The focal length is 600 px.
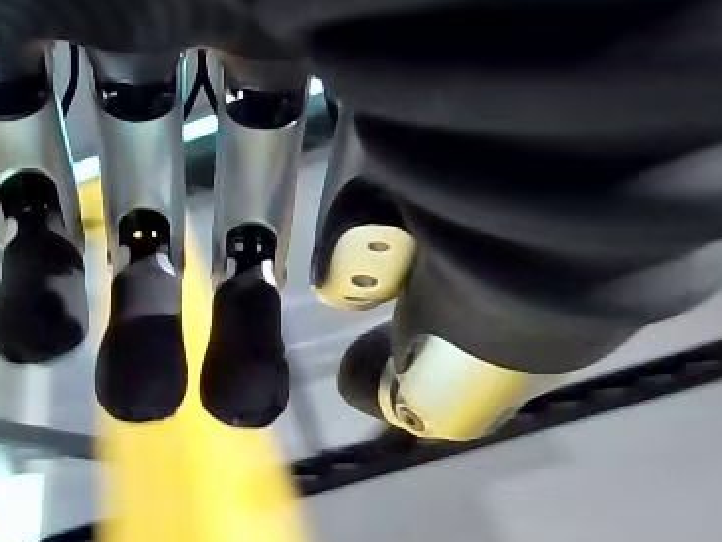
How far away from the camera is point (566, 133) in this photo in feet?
0.19

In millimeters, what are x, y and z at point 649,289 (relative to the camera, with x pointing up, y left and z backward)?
(-3, -32, -74)

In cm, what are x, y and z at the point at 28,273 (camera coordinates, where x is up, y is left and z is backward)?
(0.0, 6.3, -10.6)

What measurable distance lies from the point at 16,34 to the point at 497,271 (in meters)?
0.07

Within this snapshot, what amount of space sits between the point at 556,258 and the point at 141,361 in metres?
0.09

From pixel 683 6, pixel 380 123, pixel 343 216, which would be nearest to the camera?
pixel 683 6

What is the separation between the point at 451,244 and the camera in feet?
0.30

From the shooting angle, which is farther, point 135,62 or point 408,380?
point 408,380

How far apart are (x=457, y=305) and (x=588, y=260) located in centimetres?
3.7

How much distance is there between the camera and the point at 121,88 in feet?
0.35

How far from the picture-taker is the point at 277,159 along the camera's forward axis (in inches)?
5.27

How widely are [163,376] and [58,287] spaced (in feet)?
0.10

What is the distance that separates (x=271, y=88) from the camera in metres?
0.12

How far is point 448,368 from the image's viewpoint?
0.12m

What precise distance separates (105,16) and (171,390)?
0.08m

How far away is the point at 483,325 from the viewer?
0.10 meters

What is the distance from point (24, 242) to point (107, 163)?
0.086 ft

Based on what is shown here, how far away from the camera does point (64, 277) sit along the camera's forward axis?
4.29 inches

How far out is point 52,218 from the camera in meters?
0.11

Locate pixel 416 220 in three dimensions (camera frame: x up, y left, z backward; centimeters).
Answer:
(0.7, -0.8, -9.2)

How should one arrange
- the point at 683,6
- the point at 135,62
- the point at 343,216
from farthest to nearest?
the point at 343,216, the point at 135,62, the point at 683,6

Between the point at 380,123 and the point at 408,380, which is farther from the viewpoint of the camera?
the point at 408,380
